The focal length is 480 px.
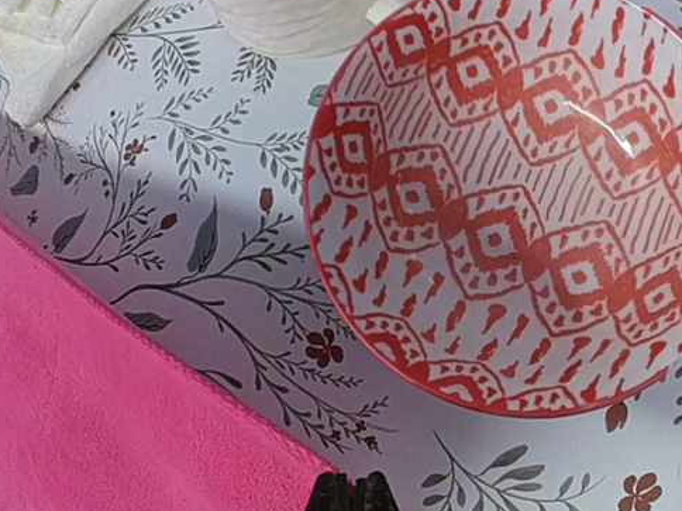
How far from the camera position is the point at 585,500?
0.447 ft

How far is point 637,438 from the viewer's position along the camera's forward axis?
134 millimetres

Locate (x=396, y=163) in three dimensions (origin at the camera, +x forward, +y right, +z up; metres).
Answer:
(0.150, 0.018, 0.029)

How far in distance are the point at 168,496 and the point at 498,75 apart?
0.212 meters

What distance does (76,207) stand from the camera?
231mm

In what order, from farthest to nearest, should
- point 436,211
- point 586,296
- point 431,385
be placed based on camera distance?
point 436,211 → point 586,296 → point 431,385

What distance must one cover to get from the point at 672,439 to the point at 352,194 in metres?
0.137

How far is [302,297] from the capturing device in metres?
0.181

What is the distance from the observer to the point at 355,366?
0.558ft

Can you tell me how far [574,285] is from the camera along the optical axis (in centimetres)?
13.7

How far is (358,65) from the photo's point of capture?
126 millimetres

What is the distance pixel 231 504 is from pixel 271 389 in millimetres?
51

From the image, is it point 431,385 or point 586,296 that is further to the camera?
point 586,296

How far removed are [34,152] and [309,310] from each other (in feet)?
0.696

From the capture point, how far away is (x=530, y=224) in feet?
0.487

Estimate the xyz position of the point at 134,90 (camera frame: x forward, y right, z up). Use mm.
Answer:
(229, -110, 87)

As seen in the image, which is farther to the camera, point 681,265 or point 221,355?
point 221,355

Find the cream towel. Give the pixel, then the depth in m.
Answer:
[64, 3], 0.247 m
